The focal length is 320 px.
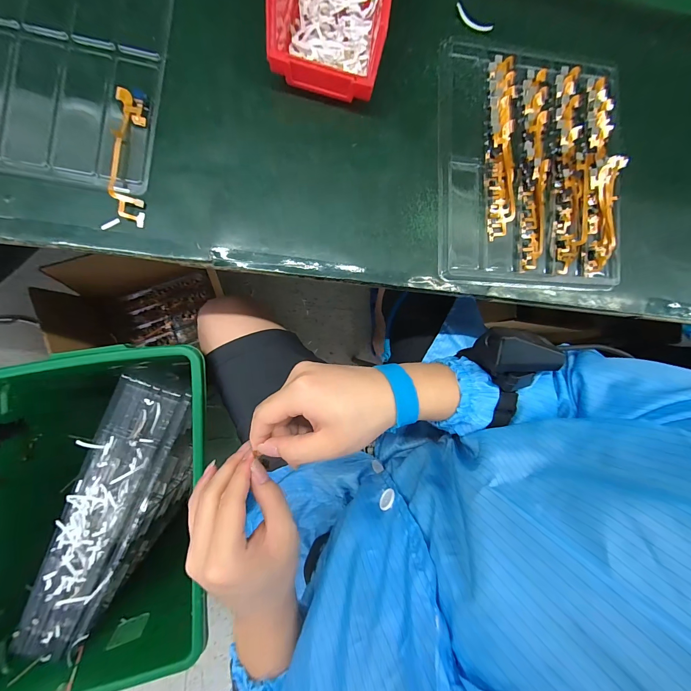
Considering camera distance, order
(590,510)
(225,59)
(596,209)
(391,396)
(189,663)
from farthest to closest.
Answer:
(189,663)
(596,209)
(225,59)
(391,396)
(590,510)

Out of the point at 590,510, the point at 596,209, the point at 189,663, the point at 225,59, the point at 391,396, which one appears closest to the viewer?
the point at 590,510

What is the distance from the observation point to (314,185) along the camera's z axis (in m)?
0.341

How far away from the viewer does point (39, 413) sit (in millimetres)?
511

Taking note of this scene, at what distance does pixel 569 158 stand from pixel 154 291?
3.063 feet

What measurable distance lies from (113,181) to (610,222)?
0.544 m

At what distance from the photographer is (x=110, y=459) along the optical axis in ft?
1.512

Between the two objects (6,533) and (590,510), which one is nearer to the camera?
(590,510)

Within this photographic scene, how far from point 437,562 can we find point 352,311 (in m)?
0.923

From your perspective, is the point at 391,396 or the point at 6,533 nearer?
the point at 391,396

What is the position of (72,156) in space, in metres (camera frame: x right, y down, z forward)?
(-0.265, -0.184, 0.309)

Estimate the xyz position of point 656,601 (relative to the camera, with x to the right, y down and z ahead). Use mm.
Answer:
(130, 108, 133)

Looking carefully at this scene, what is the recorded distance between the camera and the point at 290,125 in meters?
0.339

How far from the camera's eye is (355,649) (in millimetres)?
203

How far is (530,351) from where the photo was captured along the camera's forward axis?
255mm

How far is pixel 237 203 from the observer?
32.6 cm

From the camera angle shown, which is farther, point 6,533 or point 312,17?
point 6,533

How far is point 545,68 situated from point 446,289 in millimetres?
299

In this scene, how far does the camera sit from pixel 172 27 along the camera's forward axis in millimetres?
325

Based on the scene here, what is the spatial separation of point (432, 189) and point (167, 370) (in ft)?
1.709

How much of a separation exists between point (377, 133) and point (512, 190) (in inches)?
6.56

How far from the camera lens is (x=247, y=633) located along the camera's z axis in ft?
0.791

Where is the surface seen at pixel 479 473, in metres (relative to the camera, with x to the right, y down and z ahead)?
(0.090, 0.086, 0.214)
